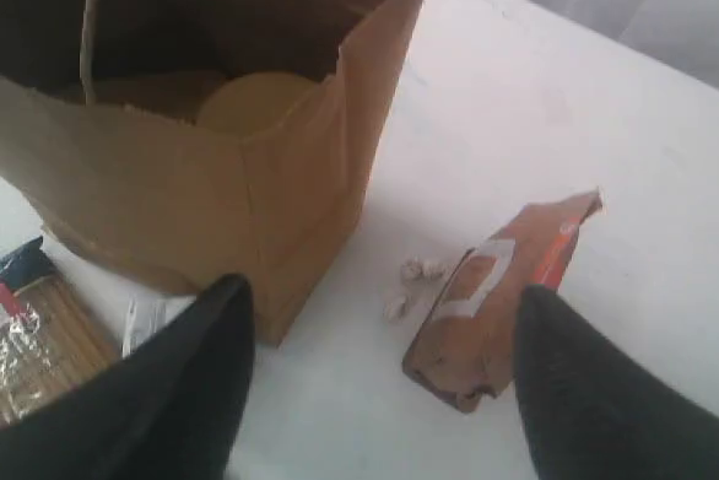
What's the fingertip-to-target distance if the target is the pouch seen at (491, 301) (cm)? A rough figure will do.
26 centimeters.
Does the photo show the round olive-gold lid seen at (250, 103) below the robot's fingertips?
No.
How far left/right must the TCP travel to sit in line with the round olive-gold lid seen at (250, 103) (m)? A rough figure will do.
0.08 meters to the left.
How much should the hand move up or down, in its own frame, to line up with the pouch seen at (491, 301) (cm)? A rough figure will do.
13 centimeters down.
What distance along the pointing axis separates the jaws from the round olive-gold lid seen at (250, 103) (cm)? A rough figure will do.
26 centimeters.
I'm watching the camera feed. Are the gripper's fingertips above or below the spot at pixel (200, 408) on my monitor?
Above.
